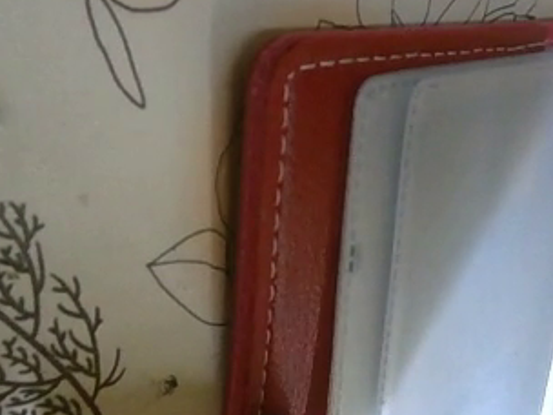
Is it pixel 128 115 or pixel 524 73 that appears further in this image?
pixel 524 73

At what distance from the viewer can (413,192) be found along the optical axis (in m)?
0.094

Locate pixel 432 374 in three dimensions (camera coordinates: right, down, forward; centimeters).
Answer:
(2.4, 2.6, 11.0)

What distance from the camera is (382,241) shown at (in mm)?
92

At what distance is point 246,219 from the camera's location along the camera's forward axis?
0.078 metres

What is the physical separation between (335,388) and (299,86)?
4.2cm

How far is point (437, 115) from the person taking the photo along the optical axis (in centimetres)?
9.2

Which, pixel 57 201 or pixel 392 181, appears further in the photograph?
pixel 392 181

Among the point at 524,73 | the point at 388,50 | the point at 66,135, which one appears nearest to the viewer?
the point at 66,135

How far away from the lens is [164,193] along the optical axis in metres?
0.072

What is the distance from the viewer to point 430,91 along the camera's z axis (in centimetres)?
9.0

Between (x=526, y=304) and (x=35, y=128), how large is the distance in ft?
0.320

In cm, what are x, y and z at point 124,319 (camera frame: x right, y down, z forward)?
(-1.6, 1.2, 7.3)

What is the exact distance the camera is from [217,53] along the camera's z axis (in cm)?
7.2

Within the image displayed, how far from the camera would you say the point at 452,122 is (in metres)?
0.095

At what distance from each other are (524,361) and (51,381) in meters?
0.096

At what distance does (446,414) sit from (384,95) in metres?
0.060

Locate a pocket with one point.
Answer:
(470,259)
